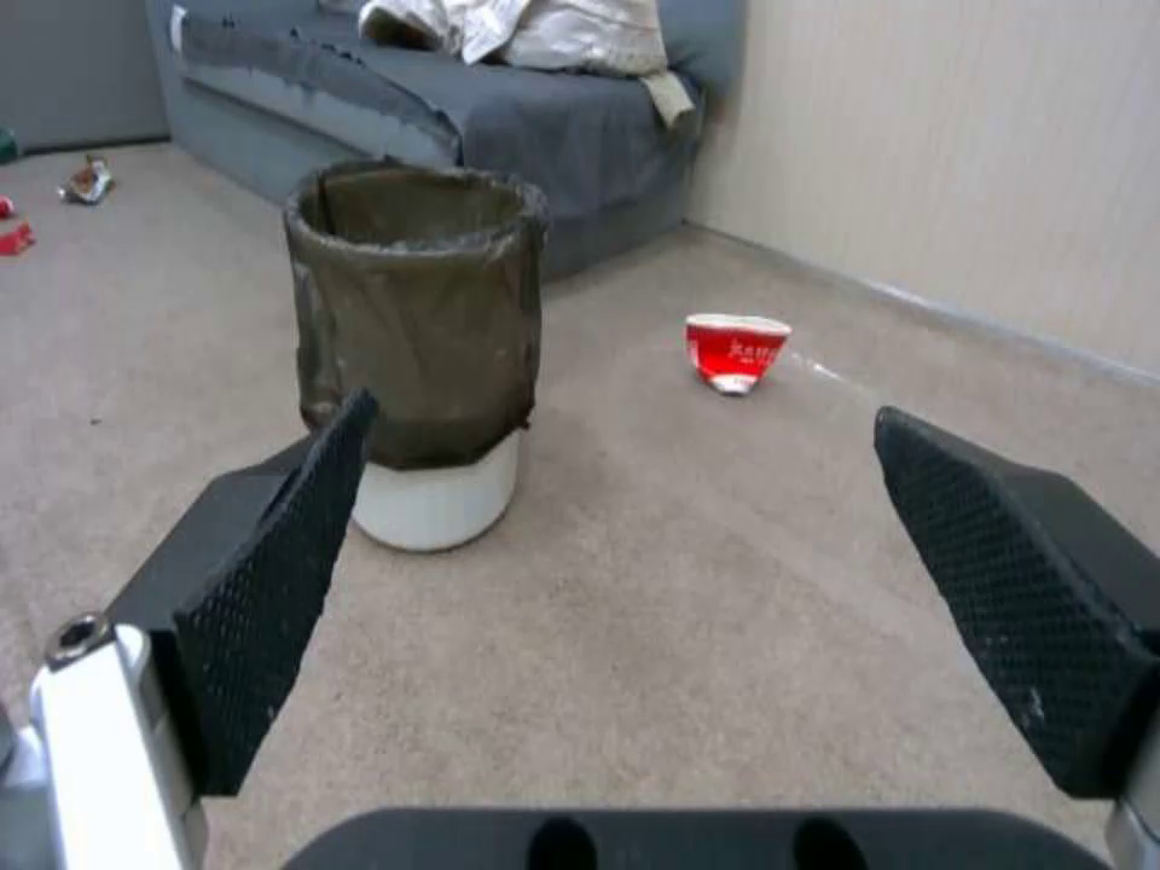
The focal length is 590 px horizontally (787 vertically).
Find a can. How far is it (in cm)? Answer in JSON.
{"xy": [417, 338], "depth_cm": 51.9}
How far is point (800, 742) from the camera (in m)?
0.494
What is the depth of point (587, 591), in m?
0.604
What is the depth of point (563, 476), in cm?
74.3
